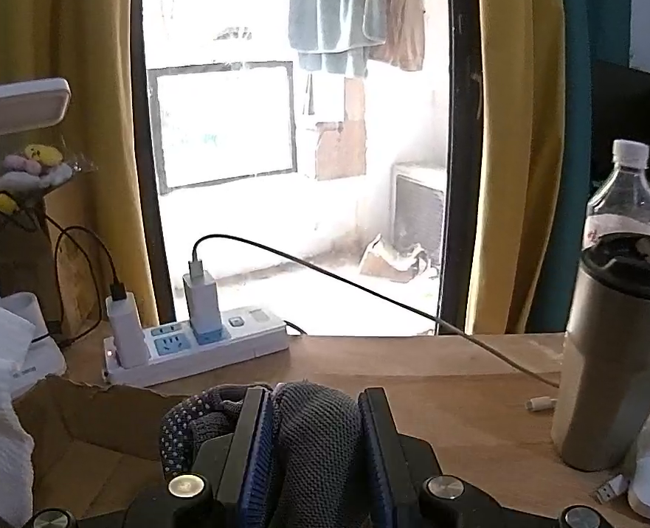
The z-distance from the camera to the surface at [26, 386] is 38 cm.
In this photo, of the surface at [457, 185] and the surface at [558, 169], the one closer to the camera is the surface at [558, 169].
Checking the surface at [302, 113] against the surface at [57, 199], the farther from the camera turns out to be the surface at [302, 113].
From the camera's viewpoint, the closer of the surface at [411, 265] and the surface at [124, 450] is the surface at [124, 450].
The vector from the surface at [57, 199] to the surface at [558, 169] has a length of 96 cm.
